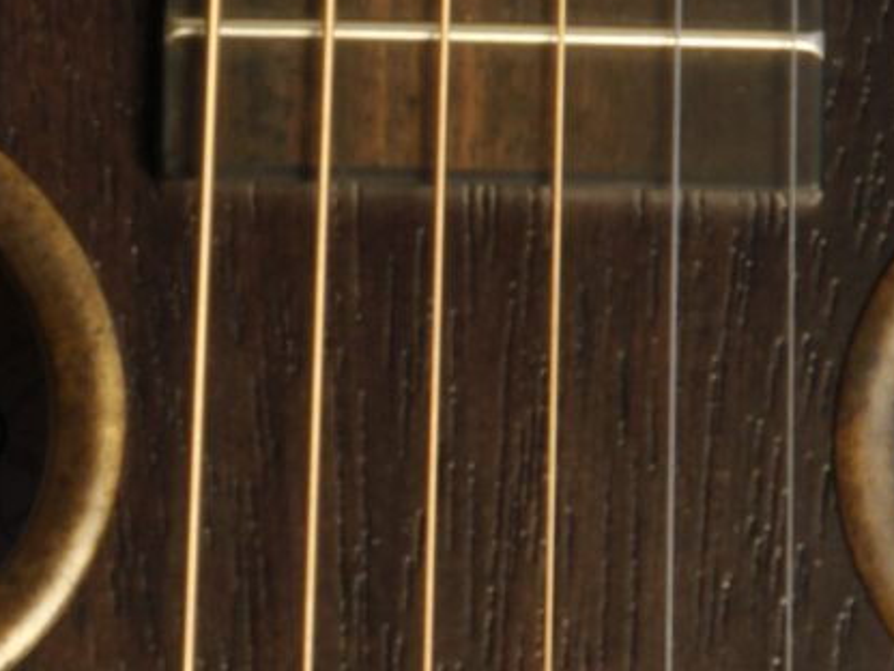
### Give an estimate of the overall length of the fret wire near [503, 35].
54 mm.

